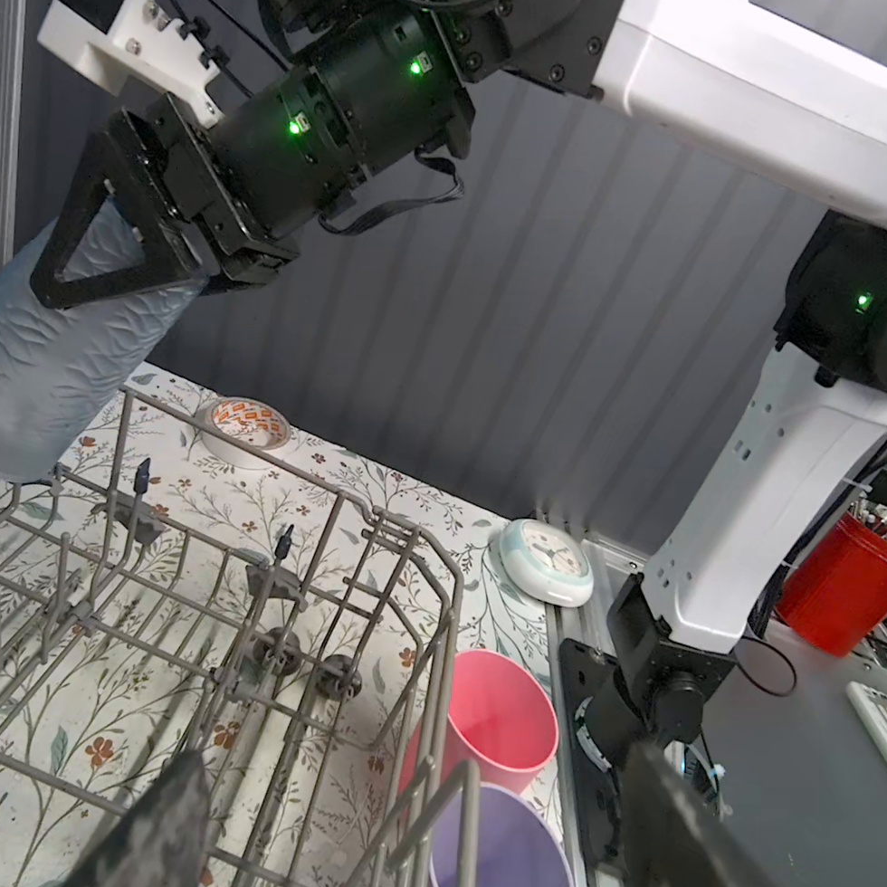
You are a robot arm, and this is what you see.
Input: Would the pink cup located at column 500, row 736 be to the right of the fingers in this picture? (Y/N)
Output: Y
Input: Toward which side of the image, left or right, must the dish rack located at column 24, row 596 move to be horizontally centred?
Output: Right
Input: If you start at the pink cup located at column 500, row 736 and move toward the dish rack located at column 24, row 596 in the picture, do you go down or up?
Output: Up
Input: Does 120 millimeters of forward motion overshoot the dish rack located at column 24, row 596, in terms of where the gripper's fingertips end up? (Y/N)
Output: N
